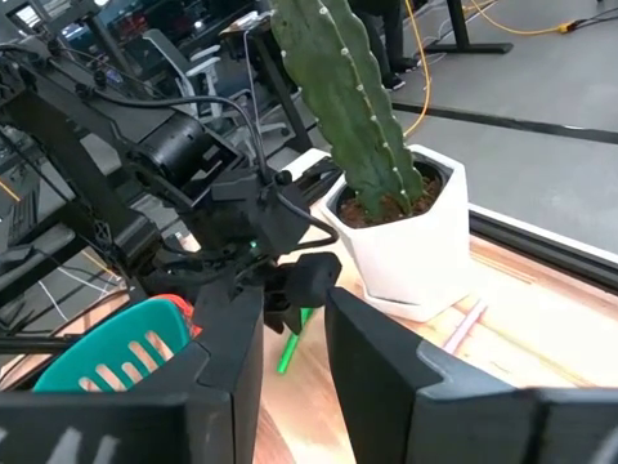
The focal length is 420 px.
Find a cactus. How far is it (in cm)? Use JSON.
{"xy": [330, 62], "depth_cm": 32.1}
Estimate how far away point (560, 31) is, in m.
2.533
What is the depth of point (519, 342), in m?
0.382
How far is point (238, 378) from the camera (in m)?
0.062
